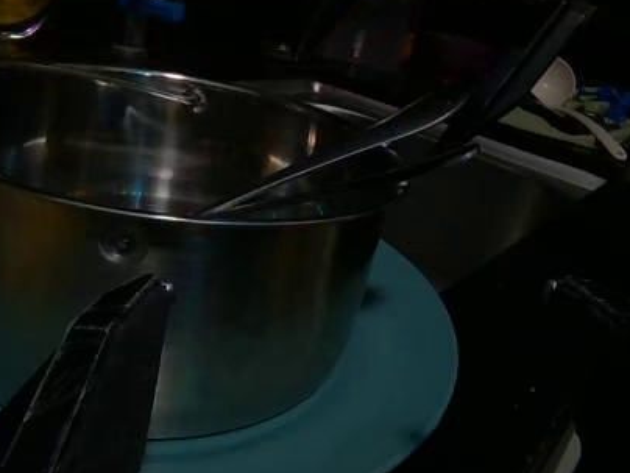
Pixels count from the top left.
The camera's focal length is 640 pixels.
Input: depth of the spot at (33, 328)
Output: 159 millimeters.
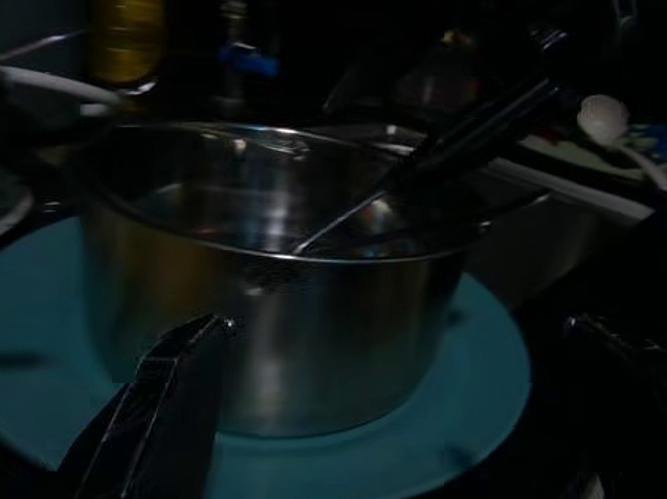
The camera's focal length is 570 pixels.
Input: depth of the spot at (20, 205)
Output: 319 millimeters.
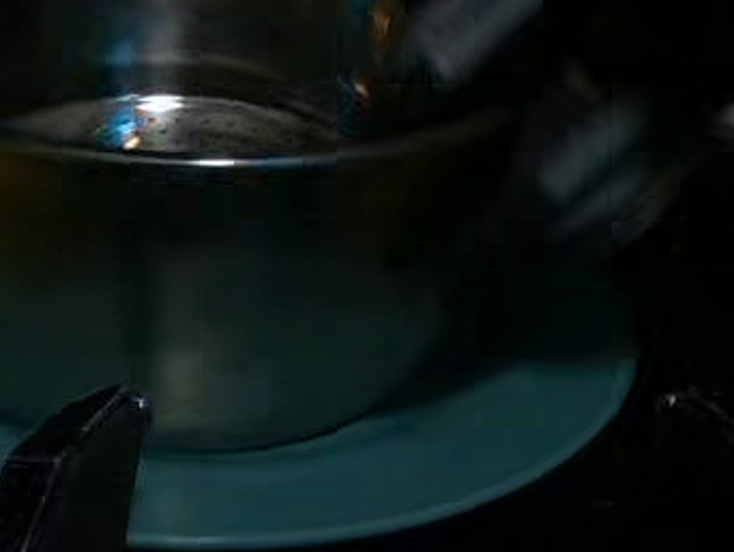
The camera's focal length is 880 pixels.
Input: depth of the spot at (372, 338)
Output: 165 millimeters.
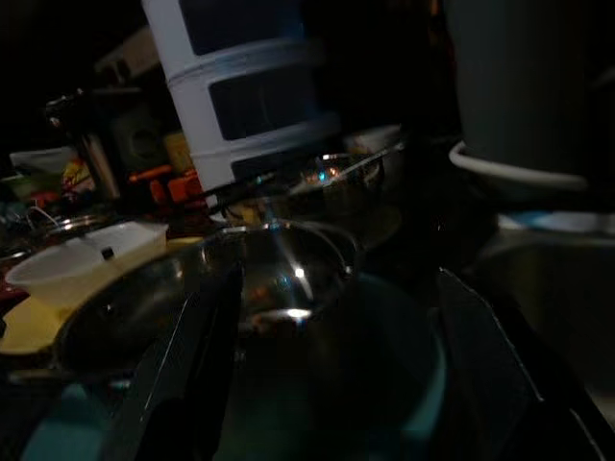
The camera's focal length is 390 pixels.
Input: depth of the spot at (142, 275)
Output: 215 millimeters.
